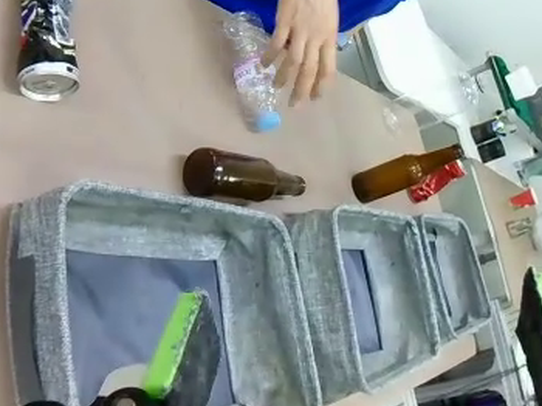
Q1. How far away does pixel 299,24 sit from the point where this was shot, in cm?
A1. 64.3

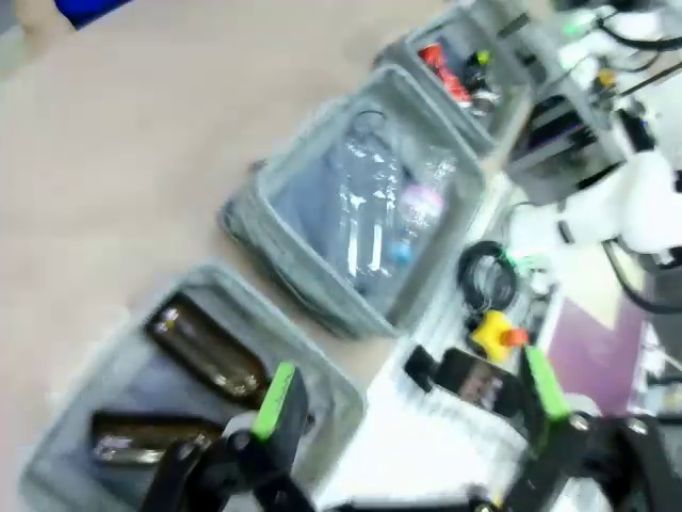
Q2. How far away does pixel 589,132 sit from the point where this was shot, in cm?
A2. 145.4

